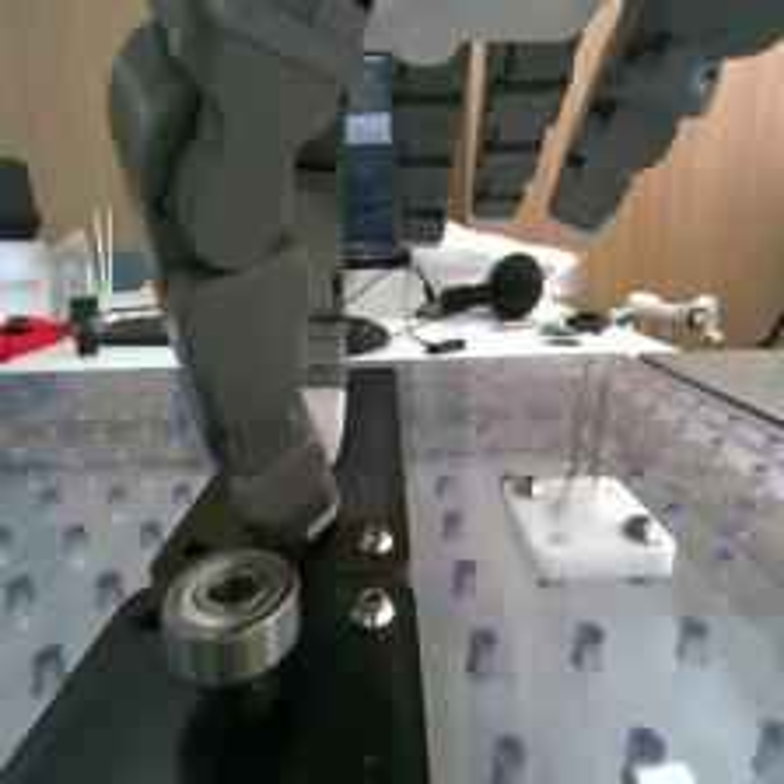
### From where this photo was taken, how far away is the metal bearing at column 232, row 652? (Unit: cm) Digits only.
7.8

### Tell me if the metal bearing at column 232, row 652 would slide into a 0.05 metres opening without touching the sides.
yes

